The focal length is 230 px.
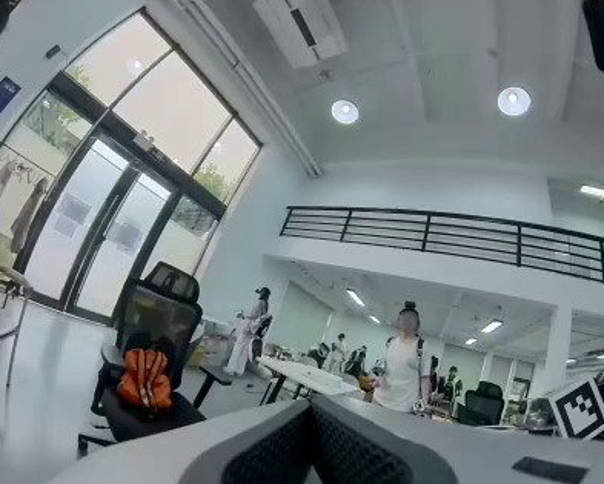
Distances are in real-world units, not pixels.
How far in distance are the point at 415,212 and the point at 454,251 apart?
0.943 m

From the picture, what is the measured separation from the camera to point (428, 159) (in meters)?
4.411

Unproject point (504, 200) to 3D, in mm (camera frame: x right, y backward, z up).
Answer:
(3493, -3263, 848)

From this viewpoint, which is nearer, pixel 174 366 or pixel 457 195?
pixel 174 366

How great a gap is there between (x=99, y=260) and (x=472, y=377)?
9.400 metres

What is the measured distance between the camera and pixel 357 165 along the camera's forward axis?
5.360 metres

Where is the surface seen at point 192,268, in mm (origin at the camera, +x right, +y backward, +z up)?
(-2014, -4059, -443)

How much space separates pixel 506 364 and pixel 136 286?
913.4cm

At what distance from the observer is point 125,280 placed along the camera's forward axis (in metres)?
3.080

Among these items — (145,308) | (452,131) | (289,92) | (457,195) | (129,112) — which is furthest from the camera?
(289,92)

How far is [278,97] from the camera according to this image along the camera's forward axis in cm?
473.2

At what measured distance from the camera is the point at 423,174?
4.348 meters

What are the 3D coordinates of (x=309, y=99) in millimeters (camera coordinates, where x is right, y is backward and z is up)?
(151, -5069, 3322)

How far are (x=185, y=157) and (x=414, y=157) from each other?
174.73 inches

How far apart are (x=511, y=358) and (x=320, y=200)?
303.72 inches

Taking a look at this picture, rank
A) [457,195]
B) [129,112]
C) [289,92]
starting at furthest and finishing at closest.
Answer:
[289,92] > [457,195] > [129,112]

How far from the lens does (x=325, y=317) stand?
7.457 meters

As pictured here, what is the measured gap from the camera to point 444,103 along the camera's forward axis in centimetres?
399.5

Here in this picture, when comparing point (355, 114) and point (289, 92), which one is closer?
point (355, 114)

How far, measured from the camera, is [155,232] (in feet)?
11.335

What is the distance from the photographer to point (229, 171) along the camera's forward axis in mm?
4629

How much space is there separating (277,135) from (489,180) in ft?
14.253
